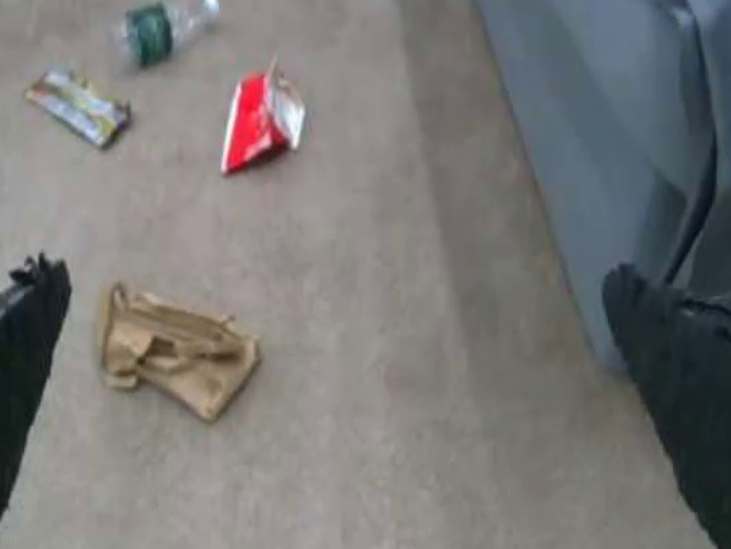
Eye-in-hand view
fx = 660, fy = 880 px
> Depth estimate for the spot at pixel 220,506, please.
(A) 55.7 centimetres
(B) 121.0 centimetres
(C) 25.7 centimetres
A
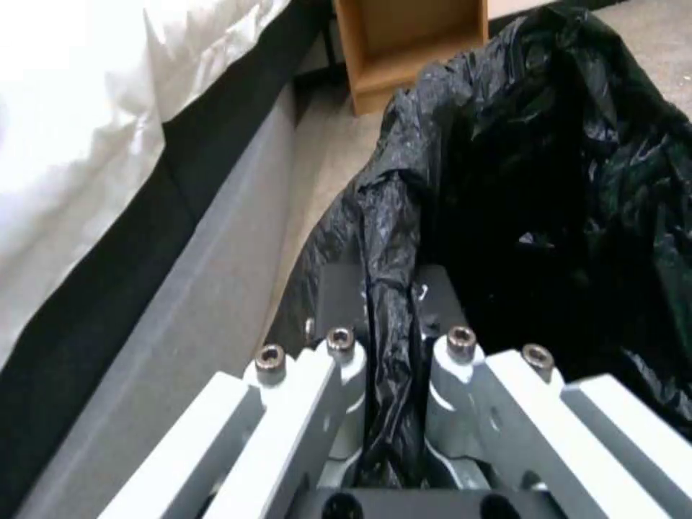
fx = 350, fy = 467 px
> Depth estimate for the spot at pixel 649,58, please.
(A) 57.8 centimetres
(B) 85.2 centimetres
B
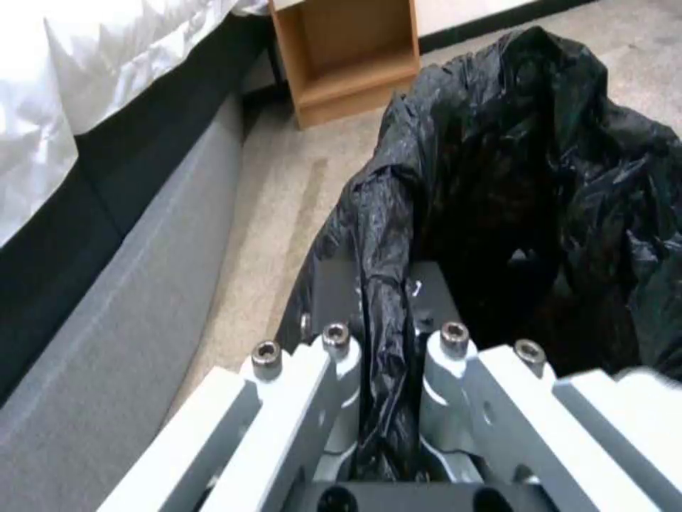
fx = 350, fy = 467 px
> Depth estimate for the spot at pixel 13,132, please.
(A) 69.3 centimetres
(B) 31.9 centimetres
B
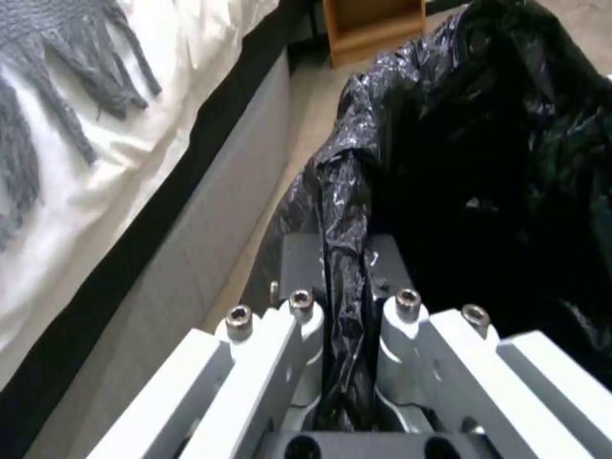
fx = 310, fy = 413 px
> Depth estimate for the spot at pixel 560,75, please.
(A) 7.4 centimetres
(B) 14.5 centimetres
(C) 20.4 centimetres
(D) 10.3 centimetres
B
